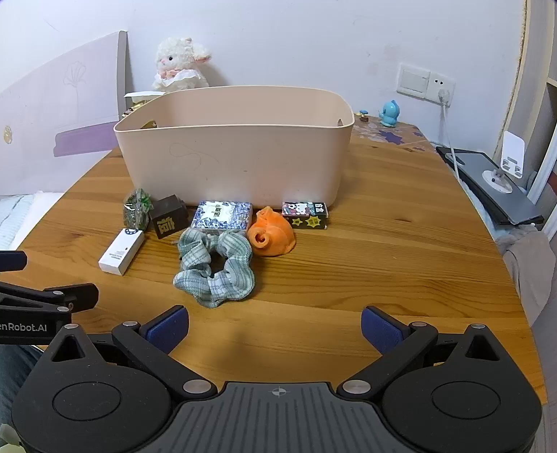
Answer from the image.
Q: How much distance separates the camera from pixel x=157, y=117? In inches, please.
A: About 15 inches from the camera.
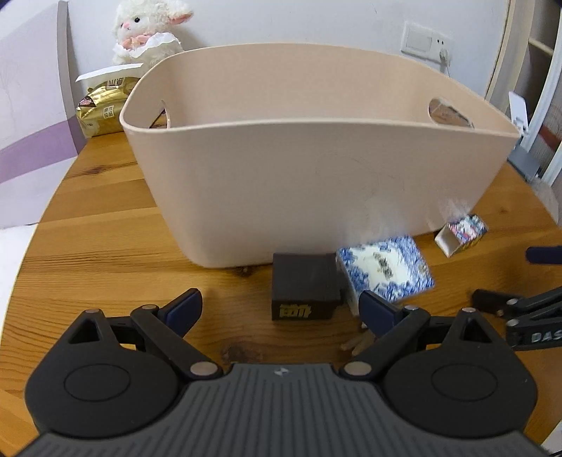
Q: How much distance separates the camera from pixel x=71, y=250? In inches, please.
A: About 7 inches from the camera.
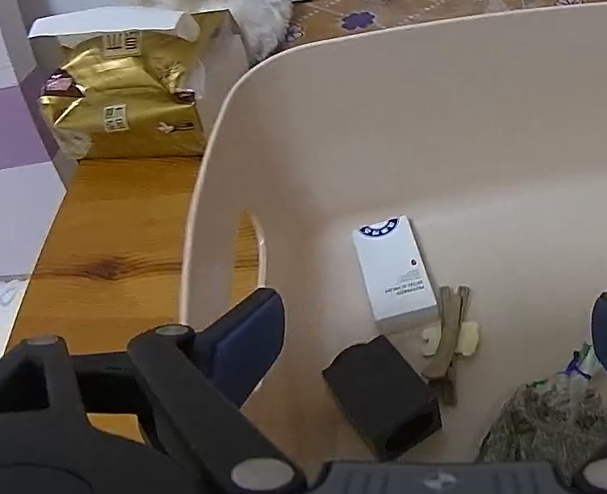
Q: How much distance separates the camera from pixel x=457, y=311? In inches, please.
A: About 11 inches from the camera.
